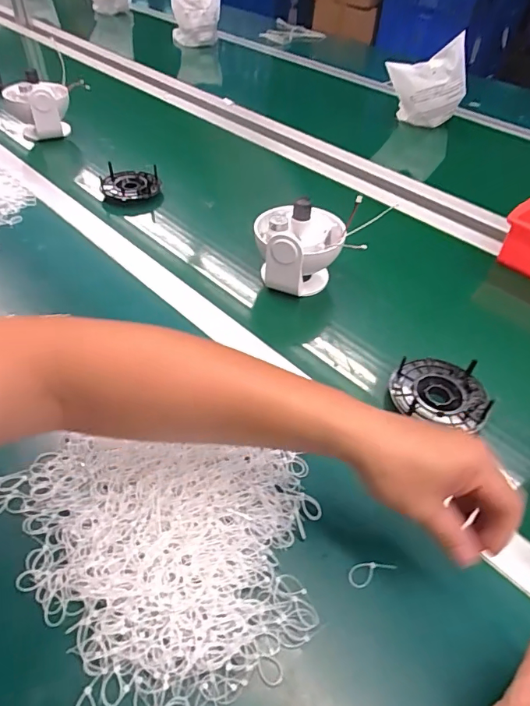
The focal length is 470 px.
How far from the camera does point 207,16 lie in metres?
1.51

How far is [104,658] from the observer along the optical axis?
32.5 cm

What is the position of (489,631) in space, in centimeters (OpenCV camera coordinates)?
(16.9, 20.9, 35.1)

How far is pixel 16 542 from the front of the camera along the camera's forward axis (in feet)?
1.26

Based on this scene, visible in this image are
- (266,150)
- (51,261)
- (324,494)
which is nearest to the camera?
(324,494)

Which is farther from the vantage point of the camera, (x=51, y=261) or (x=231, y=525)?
(x=51, y=261)

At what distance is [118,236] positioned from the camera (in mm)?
782

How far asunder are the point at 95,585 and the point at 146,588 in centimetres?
3.8

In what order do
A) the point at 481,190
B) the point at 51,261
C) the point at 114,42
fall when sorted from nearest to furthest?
the point at 51,261
the point at 481,190
the point at 114,42

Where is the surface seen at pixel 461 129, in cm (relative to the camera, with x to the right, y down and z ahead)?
(45.9, -52.3, 109.3)

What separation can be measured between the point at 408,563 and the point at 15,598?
0.31 m

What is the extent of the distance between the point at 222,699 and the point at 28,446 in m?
0.28

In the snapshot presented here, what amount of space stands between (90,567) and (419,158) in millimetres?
1152

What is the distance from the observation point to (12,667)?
1.064 feet

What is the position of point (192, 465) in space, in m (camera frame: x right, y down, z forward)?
(-0.063, 0.098, 0.407)

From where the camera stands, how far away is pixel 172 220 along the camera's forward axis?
2.607 ft

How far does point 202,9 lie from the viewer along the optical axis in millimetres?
1477

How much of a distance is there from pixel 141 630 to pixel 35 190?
0.76 metres

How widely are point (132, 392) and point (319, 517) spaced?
0.664 ft

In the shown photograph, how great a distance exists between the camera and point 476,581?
14.80 inches

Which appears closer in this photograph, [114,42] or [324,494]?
[324,494]

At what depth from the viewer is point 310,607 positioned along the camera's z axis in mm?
358
